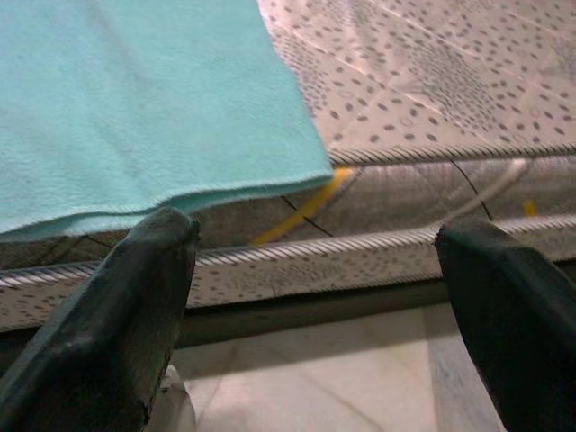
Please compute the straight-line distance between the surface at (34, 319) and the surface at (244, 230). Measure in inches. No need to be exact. About 8 inches apart.
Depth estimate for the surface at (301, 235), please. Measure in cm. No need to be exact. Looks like 27 centimeters.
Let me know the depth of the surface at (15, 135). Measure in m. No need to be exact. Looks like 0.22 meters.
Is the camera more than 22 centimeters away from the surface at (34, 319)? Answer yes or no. yes
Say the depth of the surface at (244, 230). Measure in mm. About 253 millimeters.
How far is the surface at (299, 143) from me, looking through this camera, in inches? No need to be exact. It's about 10 inches away.
